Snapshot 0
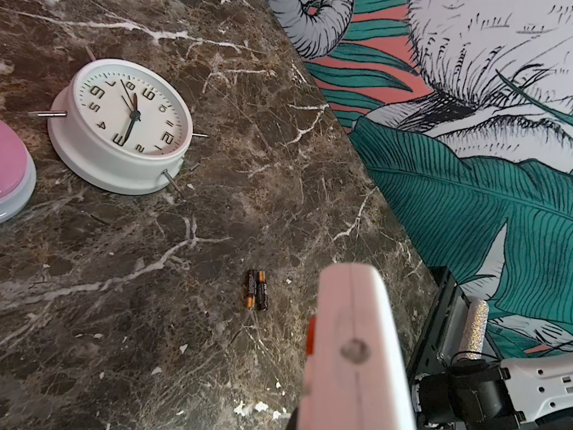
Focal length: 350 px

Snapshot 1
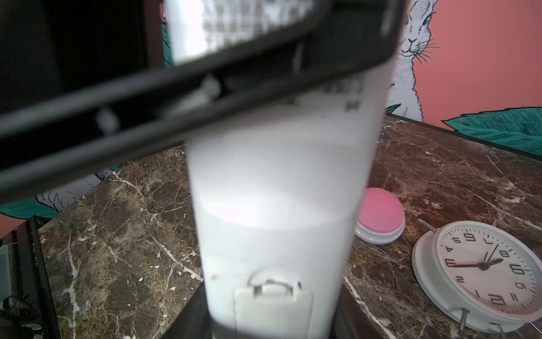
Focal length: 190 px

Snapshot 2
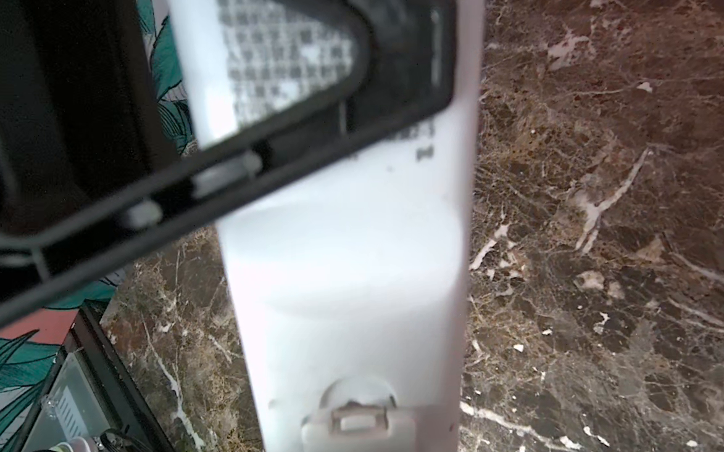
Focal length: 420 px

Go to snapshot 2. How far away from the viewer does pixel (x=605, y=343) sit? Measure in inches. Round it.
9

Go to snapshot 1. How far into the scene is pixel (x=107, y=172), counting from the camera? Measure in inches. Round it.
22

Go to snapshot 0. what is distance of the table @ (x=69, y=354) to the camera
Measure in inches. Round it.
12

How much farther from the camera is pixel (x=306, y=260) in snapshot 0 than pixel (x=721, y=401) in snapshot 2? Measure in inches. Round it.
11

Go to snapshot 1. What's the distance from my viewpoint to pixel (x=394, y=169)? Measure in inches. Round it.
14

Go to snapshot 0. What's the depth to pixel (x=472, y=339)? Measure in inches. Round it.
25

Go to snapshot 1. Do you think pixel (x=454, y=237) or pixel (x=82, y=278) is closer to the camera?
pixel (x=454, y=237)

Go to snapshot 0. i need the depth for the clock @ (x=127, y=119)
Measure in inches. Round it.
14

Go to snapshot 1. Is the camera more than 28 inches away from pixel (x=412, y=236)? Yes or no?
No

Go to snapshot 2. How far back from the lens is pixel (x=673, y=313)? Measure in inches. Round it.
9

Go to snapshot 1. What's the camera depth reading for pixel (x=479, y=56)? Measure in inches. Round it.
13

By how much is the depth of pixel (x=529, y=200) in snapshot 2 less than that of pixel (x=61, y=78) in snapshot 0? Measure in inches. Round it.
4

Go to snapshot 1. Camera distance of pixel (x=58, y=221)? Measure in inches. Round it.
18

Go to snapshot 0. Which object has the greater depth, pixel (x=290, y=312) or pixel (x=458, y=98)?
pixel (x=458, y=98)

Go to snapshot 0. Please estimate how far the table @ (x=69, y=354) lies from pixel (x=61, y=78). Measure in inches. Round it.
9

